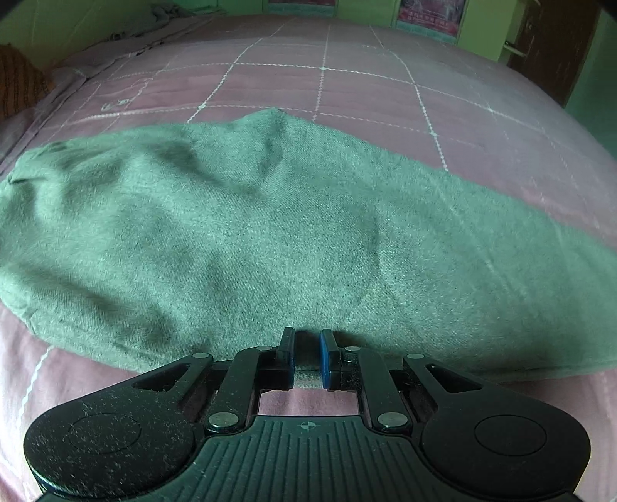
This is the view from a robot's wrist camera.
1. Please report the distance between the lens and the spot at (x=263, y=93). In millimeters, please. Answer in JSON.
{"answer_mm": 335}
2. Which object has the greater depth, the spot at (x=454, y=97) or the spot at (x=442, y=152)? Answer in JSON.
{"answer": "spot at (x=454, y=97)"}
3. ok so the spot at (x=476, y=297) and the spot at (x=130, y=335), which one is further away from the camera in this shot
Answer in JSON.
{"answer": "spot at (x=476, y=297)"}
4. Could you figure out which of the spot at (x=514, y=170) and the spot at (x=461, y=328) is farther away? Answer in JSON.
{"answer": "spot at (x=514, y=170)"}
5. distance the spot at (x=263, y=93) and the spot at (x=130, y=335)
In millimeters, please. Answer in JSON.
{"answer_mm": 340}
